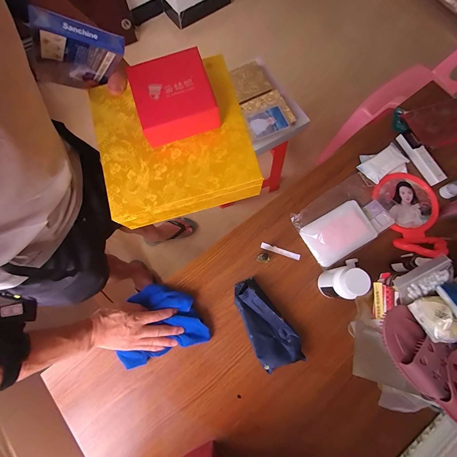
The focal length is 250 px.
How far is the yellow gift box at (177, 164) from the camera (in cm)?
41.4
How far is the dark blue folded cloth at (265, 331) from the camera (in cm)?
50.2
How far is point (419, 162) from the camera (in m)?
0.60
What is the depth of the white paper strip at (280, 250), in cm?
56.4
